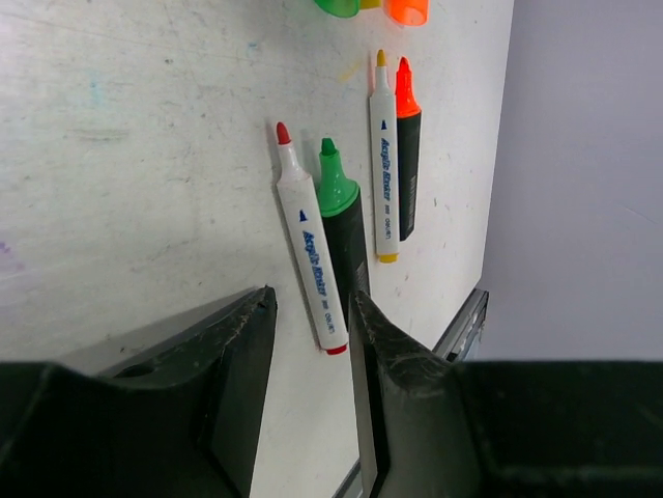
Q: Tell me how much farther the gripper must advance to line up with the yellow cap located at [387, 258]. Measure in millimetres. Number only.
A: 65
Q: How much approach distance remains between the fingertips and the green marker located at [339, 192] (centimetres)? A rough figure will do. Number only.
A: 4
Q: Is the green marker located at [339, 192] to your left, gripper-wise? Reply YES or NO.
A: NO.
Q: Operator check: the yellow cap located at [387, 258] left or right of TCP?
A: right
